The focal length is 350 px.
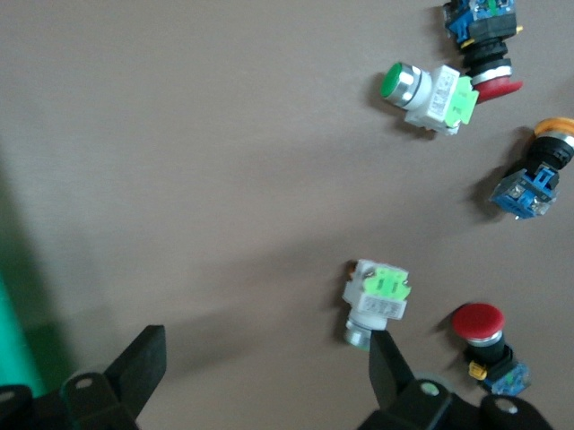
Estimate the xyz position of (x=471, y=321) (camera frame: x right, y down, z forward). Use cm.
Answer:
(14.7, 8.3, 28.0)

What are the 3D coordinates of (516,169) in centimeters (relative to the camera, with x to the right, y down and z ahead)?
(18.1, -3.9, 27.6)

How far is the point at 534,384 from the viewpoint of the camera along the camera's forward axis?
32.4cm

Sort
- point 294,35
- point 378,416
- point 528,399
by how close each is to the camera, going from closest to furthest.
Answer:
point 378,416 < point 294,35 < point 528,399

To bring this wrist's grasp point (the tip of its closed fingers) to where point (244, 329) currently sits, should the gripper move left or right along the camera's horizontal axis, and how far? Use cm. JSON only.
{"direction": "left", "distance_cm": 2.3}

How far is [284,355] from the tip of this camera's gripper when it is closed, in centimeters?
11.2

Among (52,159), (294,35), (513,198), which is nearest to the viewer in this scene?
(52,159)

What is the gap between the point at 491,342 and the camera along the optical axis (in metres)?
0.270

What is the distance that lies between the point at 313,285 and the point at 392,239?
0.238ft

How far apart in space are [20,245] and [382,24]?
0.949 ft

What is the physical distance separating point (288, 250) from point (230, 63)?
13.6cm

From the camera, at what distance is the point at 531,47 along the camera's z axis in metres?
0.280

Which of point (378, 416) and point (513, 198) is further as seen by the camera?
point (513, 198)

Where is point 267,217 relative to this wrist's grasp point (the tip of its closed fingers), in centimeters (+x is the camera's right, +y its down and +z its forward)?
(-0.6, -6.3, 8.7)

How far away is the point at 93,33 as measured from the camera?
0.214 m

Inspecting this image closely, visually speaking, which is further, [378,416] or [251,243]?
[251,243]

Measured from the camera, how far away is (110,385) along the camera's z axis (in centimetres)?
10.9

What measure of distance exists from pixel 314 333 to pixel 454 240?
0.138 meters

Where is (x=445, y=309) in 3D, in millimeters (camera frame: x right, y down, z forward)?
(132, 77, 293)

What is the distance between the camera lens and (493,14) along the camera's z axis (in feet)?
0.780

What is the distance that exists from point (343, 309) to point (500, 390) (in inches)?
5.87

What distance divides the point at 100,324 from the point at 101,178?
99 millimetres

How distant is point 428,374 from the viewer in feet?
0.962

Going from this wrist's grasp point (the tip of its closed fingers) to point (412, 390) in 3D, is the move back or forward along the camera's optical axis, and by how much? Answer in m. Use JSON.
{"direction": "back", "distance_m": 0.058}

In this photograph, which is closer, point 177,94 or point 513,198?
point 177,94

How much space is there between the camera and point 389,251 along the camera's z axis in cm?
27.6

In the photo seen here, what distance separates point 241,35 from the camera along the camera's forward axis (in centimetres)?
23.3
